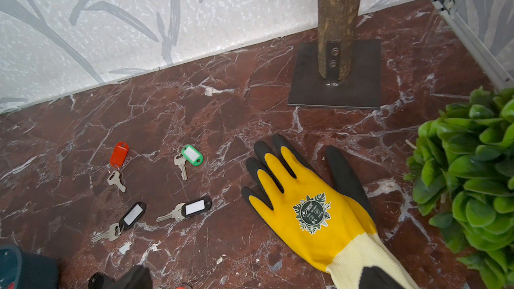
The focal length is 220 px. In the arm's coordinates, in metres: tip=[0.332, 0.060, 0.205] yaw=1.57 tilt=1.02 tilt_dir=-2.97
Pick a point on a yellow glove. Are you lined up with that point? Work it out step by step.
Yellow glove: pixel (326, 225)
Where the gripper would land if lowered vertically: (300, 284)
Gap right in the picture ≈ 0.037 m
Gap up in the picture ≈ 0.055 m
Picture right, in the arm's axes = (cos(yaw), sin(yaw)) = (cos(1.57), sin(1.57)) = (0.001, 1.000)
Picture up, in the arm's axes = (-sin(yaw), cos(yaw)) = (-1.000, 0.001)
Move = gap right × picture right + gap up × picture up = 0.037 × (0.001, 1.000) + 0.055 × (-1.000, 0.001) = (-0.055, 0.037) m
Goal = tip + move = (0.332, 0.060) + (-0.055, 0.037) = (0.277, 0.097) m
Length of the move = √((-0.055)² + 0.037²) = 0.066 m
Lined up (within 0.02 m)? 0.066 ≥ 0.02, so no
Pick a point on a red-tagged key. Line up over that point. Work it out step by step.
Red-tagged key: pixel (118, 156)
Where the gripper would land if lowered vertically: (300, 284)
Gap right in the picture ≈ -0.317 m
Gap up in the picture ≈ 0.194 m
Picture right, in the arm's axes = (cos(yaw), sin(yaw)) = (cos(1.57), sin(1.57)) = (0.001, 1.000)
Picture up, in the arm's axes = (-sin(yaw), cos(yaw)) = (-1.000, 0.001)
Move = gap right × picture right + gap up × picture up = -0.317 × (0.001, 1.000) + 0.194 × (-1.000, 0.001) = (-0.194, -0.317) m
Goal = tip + move = (0.332, 0.060) + (-0.194, -0.317) = (0.138, -0.257) m
Length of the move = √((-0.194)² + (-0.317)²) = 0.372 m
Lined up already (within 0.02 m)? 0.372 ≥ 0.02, so no
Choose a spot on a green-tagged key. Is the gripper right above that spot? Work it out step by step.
Green-tagged key: pixel (190, 153)
Where the gripper would land if lowered vertically: (300, 284)
Gap right in the picture ≈ -0.171 m
Gap up in the picture ≈ 0.185 m
Picture right, in the arm's axes = (cos(yaw), sin(yaw)) = (cos(1.57), sin(1.57)) = (0.001, 1.000)
Picture up, in the arm's axes = (-sin(yaw), cos(yaw)) = (-1.000, 0.001)
Move = gap right × picture right + gap up × picture up = -0.171 × (0.001, 1.000) + 0.185 × (-1.000, 0.001) = (-0.185, -0.171) m
Goal = tip + move = (0.332, 0.060) + (-0.185, -0.171) = (0.147, -0.111) m
Length of the move = √((-0.185)² + (-0.171)²) = 0.252 m
Lined up (within 0.02 m)? 0.252 ≥ 0.02, so no
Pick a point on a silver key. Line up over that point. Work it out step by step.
Silver key: pixel (114, 177)
Where the gripper would land if lowered vertically: (300, 284)
Gap right in the picture ≈ -0.321 m
Gap up in the picture ≈ 0.157 m
Picture right, in the arm's axes = (cos(yaw), sin(yaw)) = (cos(1.57), sin(1.57)) = (0.001, 1.000)
Picture up, in the arm's axes = (-sin(yaw), cos(yaw)) = (-1.000, 0.001)
Move = gap right × picture right + gap up × picture up = -0.321 × (0.001, 1.000) + 0.157 × (-1.000, 0.001) = (-0.157, -0.321) m
Goal = tip + move = (0.332, 0.060) + (-0.157, -0.321) = (0.175, -0.261) m
Length of the move = √((-0.157)² + (-0.321)²) = 0.357 m
Lined up already (within 0.02 m)? 0.357 ≥ 0.02, so no
